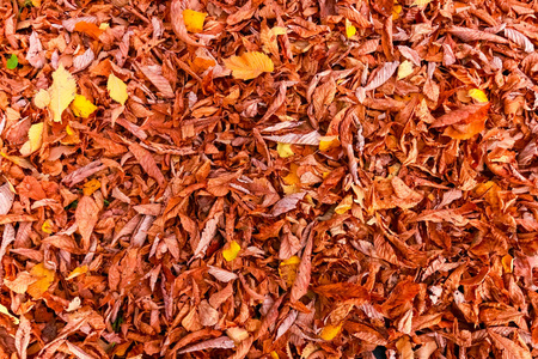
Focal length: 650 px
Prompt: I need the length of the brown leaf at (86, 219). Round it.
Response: Physically, the brown leaf at (86, 219) is about 0.09 m in length.

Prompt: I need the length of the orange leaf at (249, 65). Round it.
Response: Physically, the orange leaf at (249, 65) is about 0.08 m in length.

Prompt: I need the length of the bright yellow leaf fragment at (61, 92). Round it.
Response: Physically, the bright yellow leaf fragment at (61, 92) is about 0.10 m in length.

